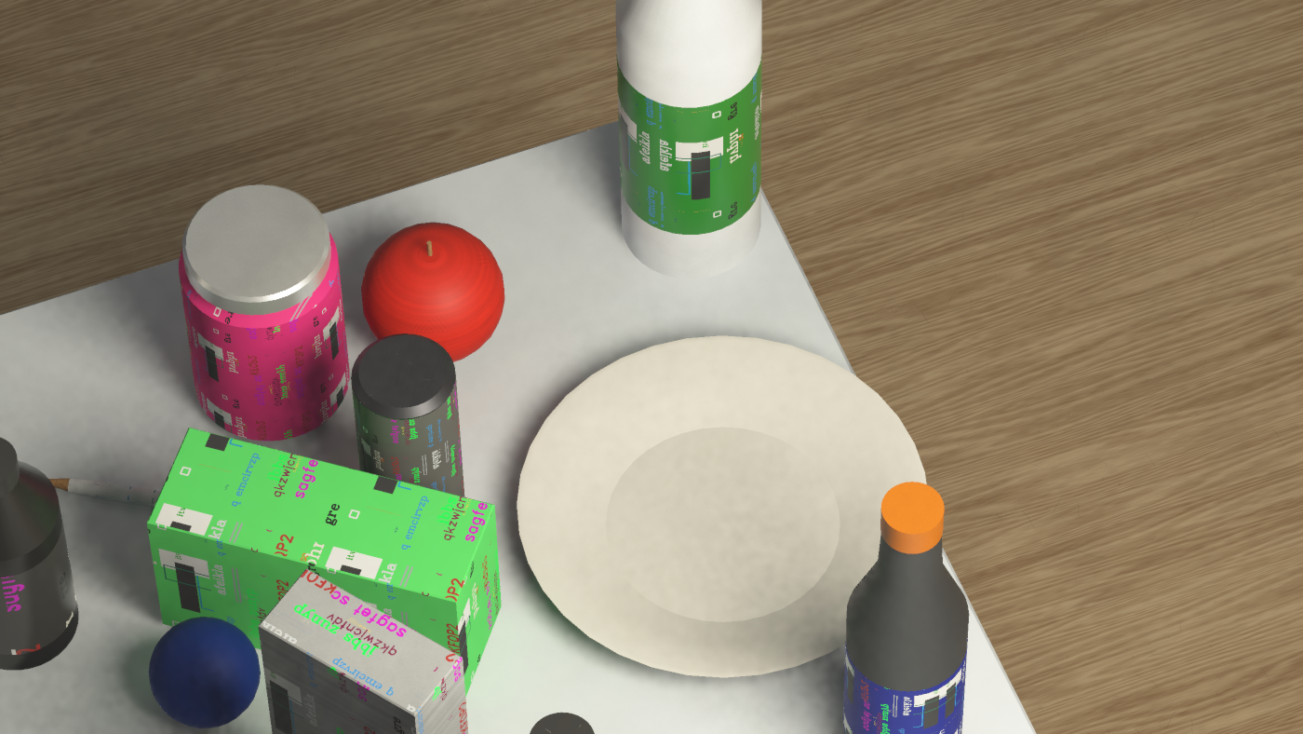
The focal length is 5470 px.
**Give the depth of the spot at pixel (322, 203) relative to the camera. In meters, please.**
around 3.88 m

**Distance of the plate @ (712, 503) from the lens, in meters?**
around 2.87 m

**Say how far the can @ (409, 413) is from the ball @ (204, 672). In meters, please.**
around 0.17 m

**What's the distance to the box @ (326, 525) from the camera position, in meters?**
around 2.76 m

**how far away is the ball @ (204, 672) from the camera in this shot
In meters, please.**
around 2.76 m

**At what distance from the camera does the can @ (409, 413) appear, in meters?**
around 2.75 m

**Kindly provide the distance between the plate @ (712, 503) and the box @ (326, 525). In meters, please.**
around 0.23 m

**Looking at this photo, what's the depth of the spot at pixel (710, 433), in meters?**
around 2.90 m

